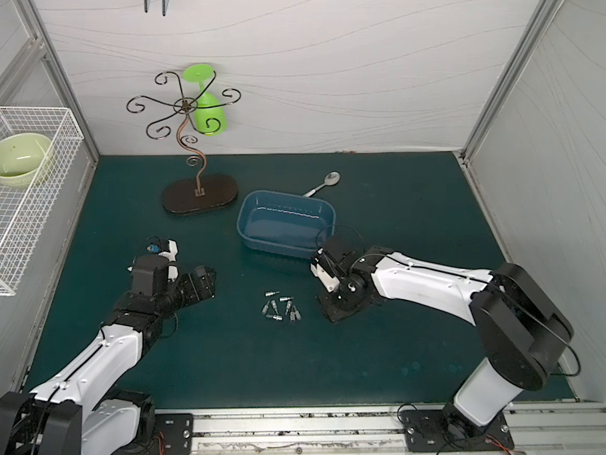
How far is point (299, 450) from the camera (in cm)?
73.3
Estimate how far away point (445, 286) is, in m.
0.54
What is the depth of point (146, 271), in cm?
67.4
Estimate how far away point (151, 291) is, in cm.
67.4
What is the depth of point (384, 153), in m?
1.26
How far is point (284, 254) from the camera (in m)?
0.99
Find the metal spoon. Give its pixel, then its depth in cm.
(332, 178), 116.3 cm
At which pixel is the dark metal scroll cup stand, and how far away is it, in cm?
(184, 199), 109.3 cm
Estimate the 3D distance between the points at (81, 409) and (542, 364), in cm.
52.6
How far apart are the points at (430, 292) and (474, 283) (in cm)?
6.0
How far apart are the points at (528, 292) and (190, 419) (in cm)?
63.5
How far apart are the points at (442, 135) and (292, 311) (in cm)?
74.0
